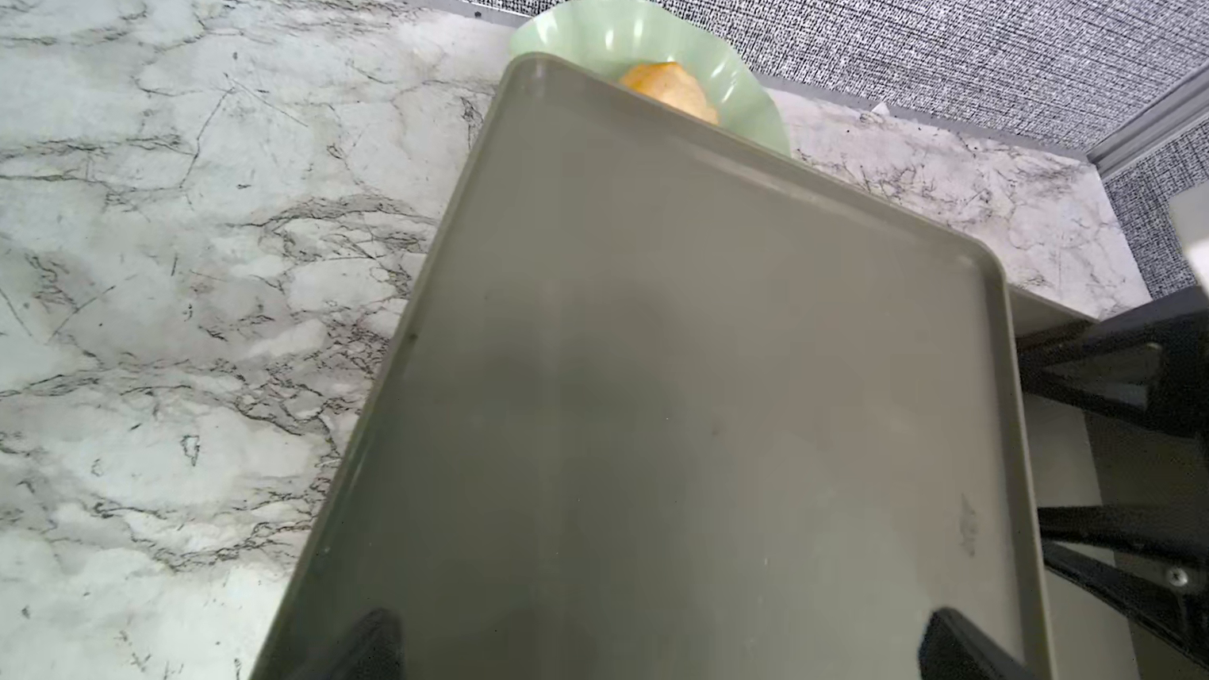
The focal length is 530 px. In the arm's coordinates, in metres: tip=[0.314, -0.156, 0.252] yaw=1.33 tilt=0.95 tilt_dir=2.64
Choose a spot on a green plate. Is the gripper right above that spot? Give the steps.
Green plate: at (601, 34)
Where the gripper would land: (597, 621)
Error right in the image ≈ 0.027 m
Error up in the image ≈ 0.375 m
Image right, in the arm's axes = (cos(yaw), sin(yaw)) = (cos(1.33), sin(1.33)) = (0.238, 0.971)
Image up, in the arm's axes = (-sin(yaw), cos(yaw)) = (-0.971, 0.238)
Move = error right · image right + error up · image up = 0.027 · (0.238, 0.971) + 0.375 · (-0.971, 0.238) = (-0.358, 0.115) m
New position = tip + move = (0.314, -0.156) + (-0.358, 0.115) = (-0.044, -0.041) m
Length of the move = √((-0.358)² + 0.115²) = 0.376 m
Lined up (within 0.02 m)? 0.376 ≥ 0.02, so no
